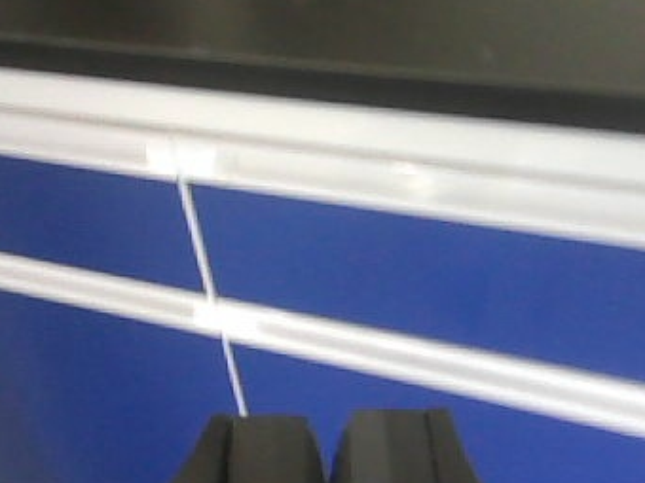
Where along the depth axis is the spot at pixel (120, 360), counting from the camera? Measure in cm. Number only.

80.4

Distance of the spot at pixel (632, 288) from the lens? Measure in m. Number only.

0.526

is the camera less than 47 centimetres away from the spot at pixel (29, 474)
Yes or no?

no

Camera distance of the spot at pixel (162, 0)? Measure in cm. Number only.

62.5

